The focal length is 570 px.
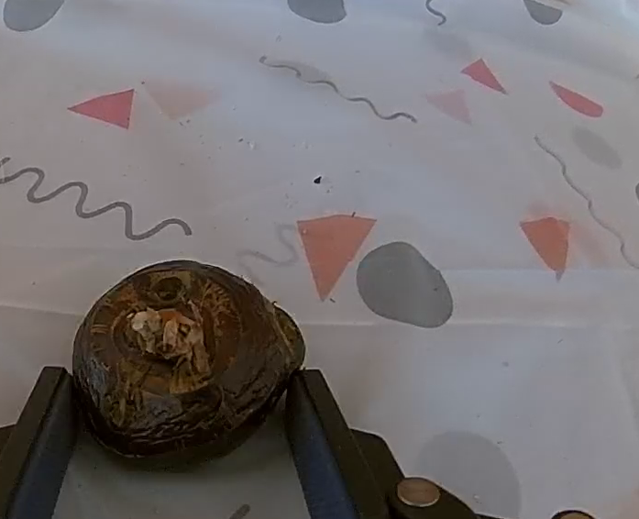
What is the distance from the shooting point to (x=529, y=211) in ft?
0.660

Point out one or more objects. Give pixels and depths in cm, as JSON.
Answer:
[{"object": "dark brown round fruit", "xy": [184, 369], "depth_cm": 10.1}]

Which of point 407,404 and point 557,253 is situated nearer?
point 407,404

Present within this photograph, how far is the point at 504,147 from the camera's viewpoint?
226 mm

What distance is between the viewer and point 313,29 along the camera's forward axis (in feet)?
0.828

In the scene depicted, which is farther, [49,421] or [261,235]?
[261,235]

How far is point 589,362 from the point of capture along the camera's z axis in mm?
159

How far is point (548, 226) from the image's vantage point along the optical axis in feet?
0.648

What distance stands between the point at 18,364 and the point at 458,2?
272 mm

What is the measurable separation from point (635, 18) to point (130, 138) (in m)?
0.426

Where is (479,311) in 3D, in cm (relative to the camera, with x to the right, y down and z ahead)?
(4.7, 1.5, 16.2)

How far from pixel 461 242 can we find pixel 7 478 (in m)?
0.147

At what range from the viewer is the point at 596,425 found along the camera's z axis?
0.474 ft

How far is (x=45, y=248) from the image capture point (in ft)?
0.452

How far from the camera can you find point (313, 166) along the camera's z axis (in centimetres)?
18.7

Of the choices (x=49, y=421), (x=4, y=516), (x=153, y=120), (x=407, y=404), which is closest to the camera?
(x=4, y=516)

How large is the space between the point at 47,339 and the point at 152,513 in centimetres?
4.9

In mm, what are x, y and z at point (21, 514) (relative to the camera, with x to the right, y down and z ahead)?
(-42, 39, 69)
